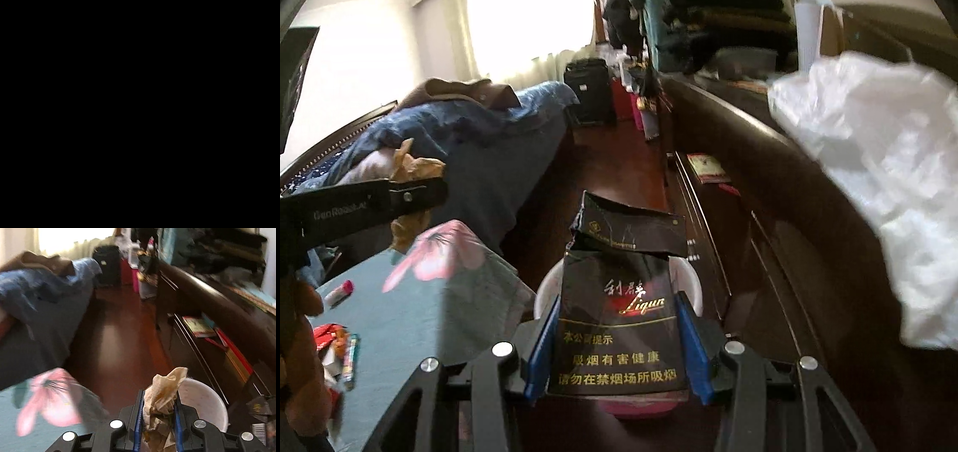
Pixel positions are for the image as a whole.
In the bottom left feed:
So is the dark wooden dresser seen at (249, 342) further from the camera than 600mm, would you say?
Nope.
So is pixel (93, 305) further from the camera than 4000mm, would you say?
Nope.
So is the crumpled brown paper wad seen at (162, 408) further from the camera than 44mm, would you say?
Yep.
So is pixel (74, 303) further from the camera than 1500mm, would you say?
Nope.
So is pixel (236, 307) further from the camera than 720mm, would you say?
Nope.
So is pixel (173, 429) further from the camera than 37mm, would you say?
Yep.
